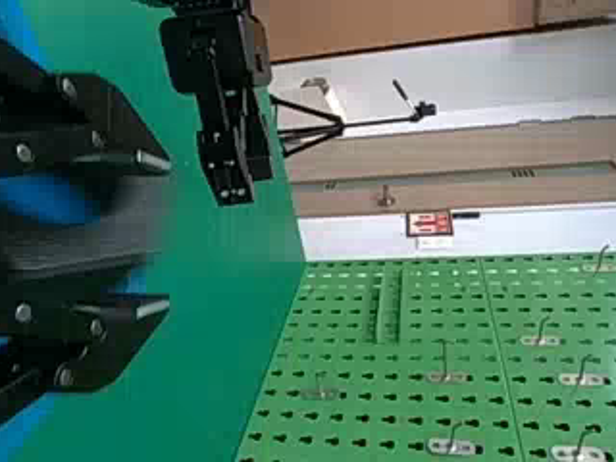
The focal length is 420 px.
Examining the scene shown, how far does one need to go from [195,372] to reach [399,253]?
0.906 m

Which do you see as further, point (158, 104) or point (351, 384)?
point (351, 384)

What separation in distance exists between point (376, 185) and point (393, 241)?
20.85 inches

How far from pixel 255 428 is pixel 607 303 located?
2.678ft

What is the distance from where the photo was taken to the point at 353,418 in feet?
2.552

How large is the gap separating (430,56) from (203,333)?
253.7cm

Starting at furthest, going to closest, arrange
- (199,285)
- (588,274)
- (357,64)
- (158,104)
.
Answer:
(357,64) > (588,274) > (199,285) > (158,104)

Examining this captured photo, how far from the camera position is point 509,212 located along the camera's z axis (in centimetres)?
149.9

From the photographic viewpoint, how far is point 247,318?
839mm

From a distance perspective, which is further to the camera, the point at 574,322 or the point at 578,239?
the point at 578,239

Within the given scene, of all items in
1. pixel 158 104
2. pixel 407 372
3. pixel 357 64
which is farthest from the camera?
pixel 357 64

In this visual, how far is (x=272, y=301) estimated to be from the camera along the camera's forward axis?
0.970m

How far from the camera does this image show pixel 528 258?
3.518 feet

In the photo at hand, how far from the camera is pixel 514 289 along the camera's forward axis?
3.229 ft

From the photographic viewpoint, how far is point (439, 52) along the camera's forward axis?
2.613 metres

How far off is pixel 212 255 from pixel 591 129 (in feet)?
7.164

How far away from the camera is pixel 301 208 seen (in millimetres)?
1840

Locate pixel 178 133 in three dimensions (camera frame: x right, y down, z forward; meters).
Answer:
(-0.196, -0.148, 0.649)

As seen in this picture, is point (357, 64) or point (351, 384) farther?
point (357, 64)

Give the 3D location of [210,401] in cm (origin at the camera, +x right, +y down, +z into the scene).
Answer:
(-15.8, 27.9, 69.0)

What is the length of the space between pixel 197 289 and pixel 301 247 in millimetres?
562

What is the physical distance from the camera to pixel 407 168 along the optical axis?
2013 mm

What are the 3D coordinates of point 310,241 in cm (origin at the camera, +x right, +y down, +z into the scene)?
(1.4, 4.0, 157.5)
